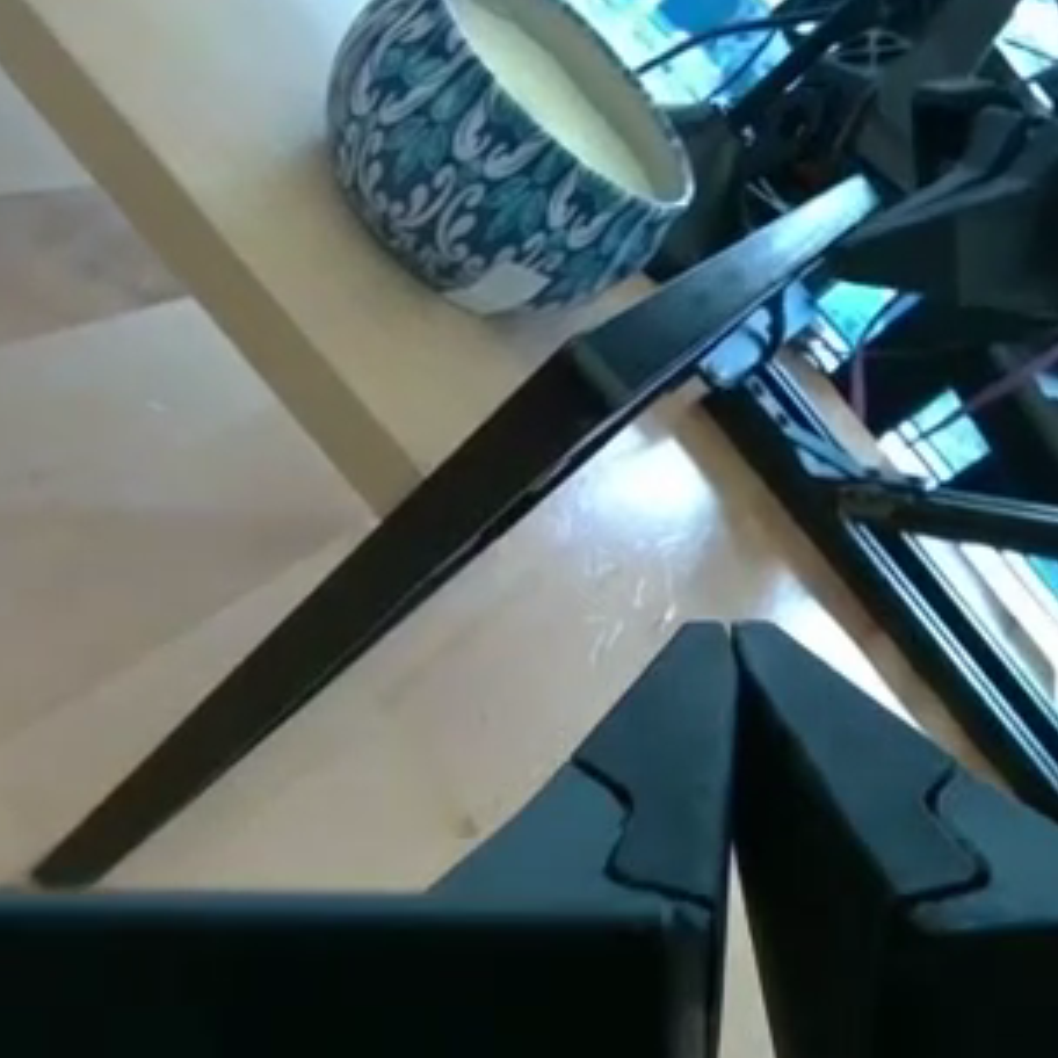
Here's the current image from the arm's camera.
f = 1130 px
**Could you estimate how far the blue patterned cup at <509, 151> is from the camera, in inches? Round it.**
Approx. 6 inches.

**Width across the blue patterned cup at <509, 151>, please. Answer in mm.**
Approx. 57 millimeters.

